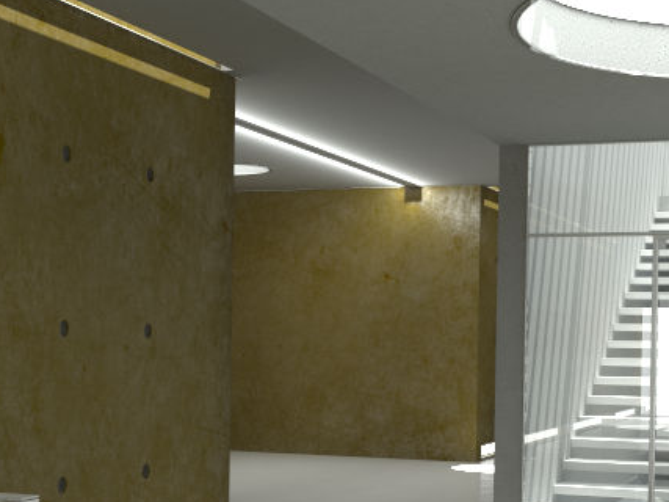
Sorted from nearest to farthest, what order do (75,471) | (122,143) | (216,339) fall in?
(75,471), (122,143), (216,339)

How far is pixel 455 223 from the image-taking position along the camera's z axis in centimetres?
1670

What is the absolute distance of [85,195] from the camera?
8192 millimetres

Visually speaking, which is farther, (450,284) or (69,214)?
(450,284)

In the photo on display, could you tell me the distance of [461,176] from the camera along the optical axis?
15.9m

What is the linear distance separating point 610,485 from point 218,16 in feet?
12.4

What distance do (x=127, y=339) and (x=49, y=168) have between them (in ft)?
4.33

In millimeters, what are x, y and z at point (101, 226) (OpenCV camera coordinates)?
(-1401, -143, 8359)

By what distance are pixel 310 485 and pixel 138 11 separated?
6.44 meters

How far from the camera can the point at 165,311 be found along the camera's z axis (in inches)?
358

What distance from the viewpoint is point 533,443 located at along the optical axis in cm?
898

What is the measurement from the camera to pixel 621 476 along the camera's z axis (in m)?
8.76

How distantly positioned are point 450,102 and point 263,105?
156 inches

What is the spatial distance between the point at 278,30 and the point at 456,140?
15.4 ft

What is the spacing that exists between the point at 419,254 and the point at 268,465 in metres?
3.20

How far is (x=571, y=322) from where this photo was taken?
8946mm

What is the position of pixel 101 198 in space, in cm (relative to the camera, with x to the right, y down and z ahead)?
(-140, -31, 836)

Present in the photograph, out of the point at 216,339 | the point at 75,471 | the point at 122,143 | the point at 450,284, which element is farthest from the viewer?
the point at 450,284

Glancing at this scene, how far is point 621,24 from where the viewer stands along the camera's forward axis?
21.8 ft

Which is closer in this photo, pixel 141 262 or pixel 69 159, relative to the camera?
pixel 69 159

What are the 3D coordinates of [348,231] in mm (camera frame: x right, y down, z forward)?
(172, -234, 17170)

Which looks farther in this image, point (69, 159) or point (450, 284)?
point (450, 284)

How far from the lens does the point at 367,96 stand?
10878mm
